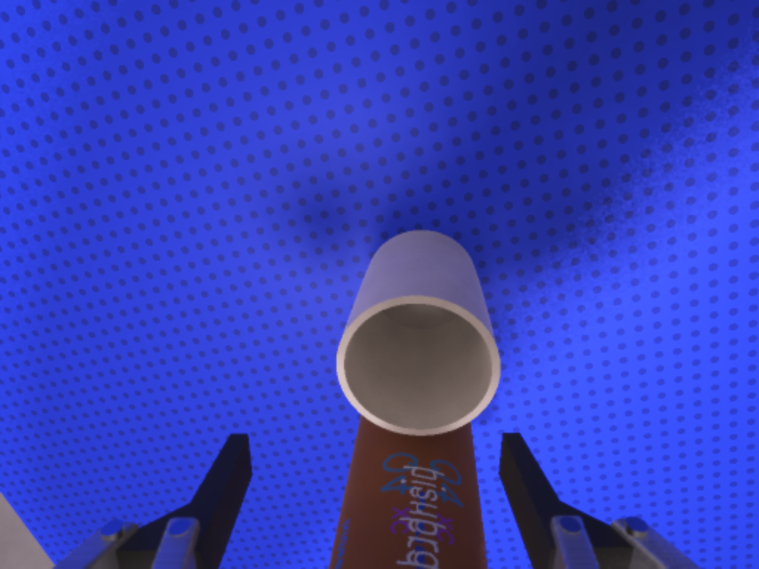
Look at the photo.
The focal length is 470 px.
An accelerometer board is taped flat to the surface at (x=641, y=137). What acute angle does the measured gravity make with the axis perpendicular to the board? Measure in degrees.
0°
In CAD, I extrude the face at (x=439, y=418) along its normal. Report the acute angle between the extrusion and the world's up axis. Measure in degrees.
89°
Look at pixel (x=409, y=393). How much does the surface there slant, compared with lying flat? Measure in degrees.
90°
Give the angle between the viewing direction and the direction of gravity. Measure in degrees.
24°
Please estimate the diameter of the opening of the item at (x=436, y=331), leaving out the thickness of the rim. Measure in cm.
5 centimeters
